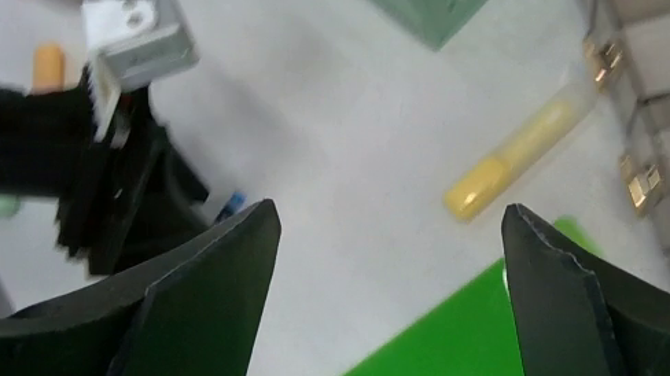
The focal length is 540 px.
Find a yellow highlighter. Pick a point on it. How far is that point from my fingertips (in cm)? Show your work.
Where the fingertips would meet: at (389, 216), depth ~ 14.9 cm
Yellow highlighter: at (486, 181), depth ~ 34.6 cm
Ahead = object depth - fingertip depth = 34.6 - 14.9 = 19.7 cm
Right of the fingertips ~ 5.4 cm
Down from the fingertips ~ 0.0 cm
Distance = sqrt(ahead**2 + right**2 + down**2) = sqrt(19.7**2 + 5.4**2 + 0.0**2) = 20.4 cm
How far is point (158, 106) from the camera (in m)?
0.453
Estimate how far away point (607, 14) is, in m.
0.315
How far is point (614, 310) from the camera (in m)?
0.078
